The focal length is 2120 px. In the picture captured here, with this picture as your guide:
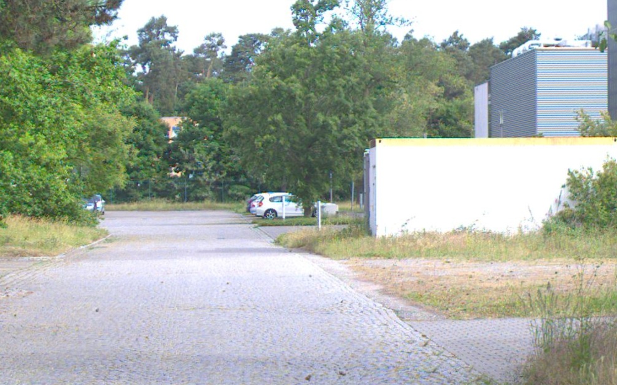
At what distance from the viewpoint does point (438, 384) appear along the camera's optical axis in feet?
56.4

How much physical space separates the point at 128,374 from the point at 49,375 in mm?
667

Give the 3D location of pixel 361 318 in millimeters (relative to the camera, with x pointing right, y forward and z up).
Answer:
(633, 25556, -1508)

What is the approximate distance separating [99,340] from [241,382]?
474 cm

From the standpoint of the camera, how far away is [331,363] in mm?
18981

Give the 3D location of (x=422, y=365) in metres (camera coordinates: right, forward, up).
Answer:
(1.00, 18.67, -1.52)

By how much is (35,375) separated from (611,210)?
3584 centimetres

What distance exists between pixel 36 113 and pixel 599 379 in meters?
42.7

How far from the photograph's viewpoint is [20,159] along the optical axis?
50839 millimetres

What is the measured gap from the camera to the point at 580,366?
656 inches

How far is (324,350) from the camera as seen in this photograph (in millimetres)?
20397

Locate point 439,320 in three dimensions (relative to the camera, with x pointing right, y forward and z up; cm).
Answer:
(156, 2535, -152)

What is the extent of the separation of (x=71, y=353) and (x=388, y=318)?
6486 mm

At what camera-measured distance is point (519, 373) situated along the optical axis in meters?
18.5

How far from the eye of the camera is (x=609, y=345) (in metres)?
16.4

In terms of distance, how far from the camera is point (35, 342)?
71.5 feet

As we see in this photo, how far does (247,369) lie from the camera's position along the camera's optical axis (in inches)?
725
